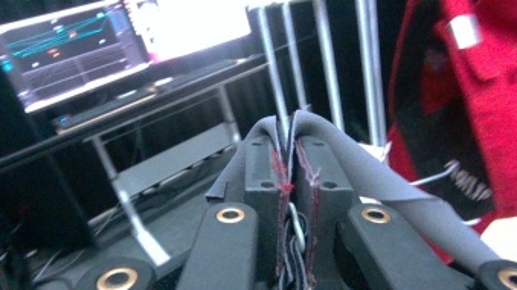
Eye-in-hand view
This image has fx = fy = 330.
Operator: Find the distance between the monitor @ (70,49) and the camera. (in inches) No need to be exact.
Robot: roughly 59 inches
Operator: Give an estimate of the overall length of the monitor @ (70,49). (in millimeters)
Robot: roughly 580 millimeters
